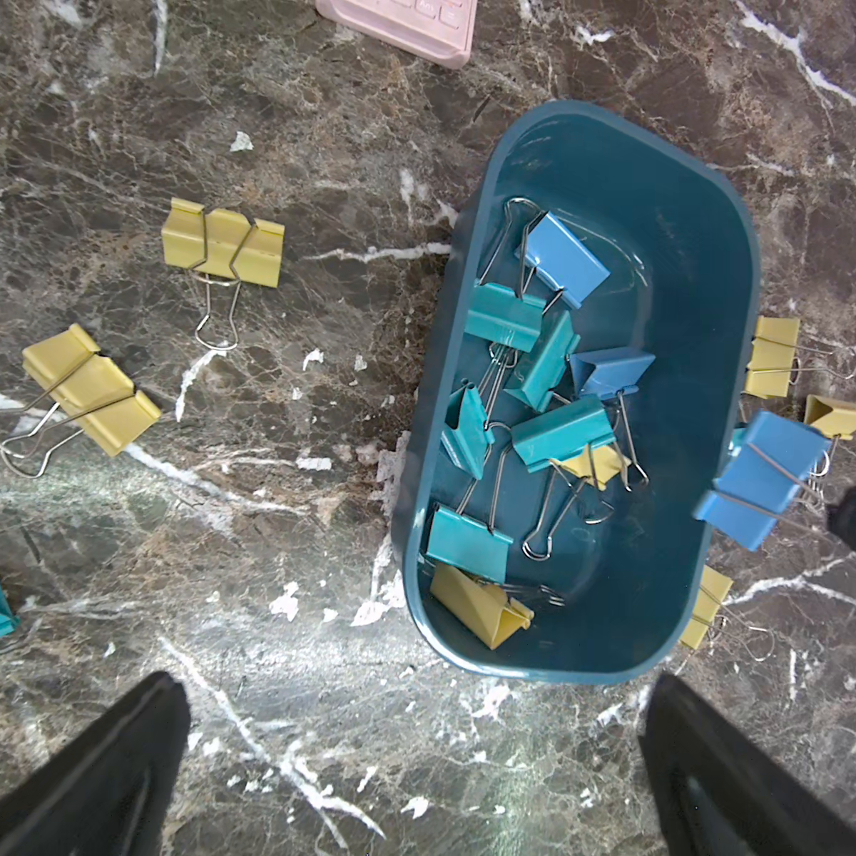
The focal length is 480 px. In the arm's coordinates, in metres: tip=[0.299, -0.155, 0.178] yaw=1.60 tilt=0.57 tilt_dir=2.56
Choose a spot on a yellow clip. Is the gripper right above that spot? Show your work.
Yellow clip: at (486, 610)
Going straight down, the gripper lands at: (304, 528)
Offset right in the image ≈ 0.077 m
Offset up in the image ≈ -0.032 m
Image right, in the arm's axes = (cos(yaw), sin(yaw)) = (cos(1.60), sin(1.60)) = (-0.029, 1.000)
Image up, in the arm's axes = (-sin(yaw), cos(yaw)) = (-1.000, -0.029)
Move = offset right × image right + offset up × image up = 0.077 × (-0.029, 1.000) + (-0.032) × (-1.000, -0.029) = (0.030, 0.078) m
Goal = tip + move = (0.299, -0.155) + (0.030, 0.078) = (0.329, -0.077) m
Distance to move = √(0.030² + 0.078²) = 0.084 m
Lined up (within 0.02 m)? 0.084 ≥ 0.02, so no
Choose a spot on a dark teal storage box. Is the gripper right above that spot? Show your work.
Dark teal storage box: at (663, 218)
Going straight down, the gripper lands at: (304, 528)
Offset right in the image ≈ 0.193 m
Offset up in the image ≈ 0.156 m
Image right, in the arm's axes = (cos(yaw), sin(yaw)) = (cos(1.60), sin(1.60)) = (-0.029, 1.000)
Image up, in the arm's axes = (-sin(yaw), cos(yaw)) = (-1.000, -0.029)
Move = offset right × image right + offset up × image up = 0.193 × (-0.029, 1.000) + 0.156 × (-1.000, -0.029) = (-0.162, 0.188) m
Goal = tip + move = (0.299, -0.155) + (-0.162, 0.188) = (0.137, 0.033) m
Distance to move = √((-0.162)² + 0.188²) = 0.248 m
Lined up (within 0.02 m)? 0.248 ≥ 0.02, so no
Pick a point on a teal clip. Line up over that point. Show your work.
Teal clip: at (553, 435)
Going straight down, the gripper lands at: (304, 528)
Offset right in the image ≈ 0.130 m
Offset up in the image ≈ 0.043 m
Image right, in the arm's axes = (cos(yaw), sin(yaw)) = (cos(1.60), sin(1.60)) = (-0.029, 1.000)
Image up, in the arm's axes = (-sin(yaw), cos(yaw)) = (-1.000, -0.029)
Move = offset right × image right + offset up × image up = 0.130 × (-0.029, 1.000) + 0.043 × (-1.000, -0.029) = (-0.047, 0.129) m
Goal = tip + move = (0.299, -0.155) + (-0.047, 0.129) = (0.252, -0.026) m
Distance to move = √((-0.047)² + 0.129²) = 0.137 m
Lined up before the move (within 0.02 m)? 0.137 ≥ 0.02, so no
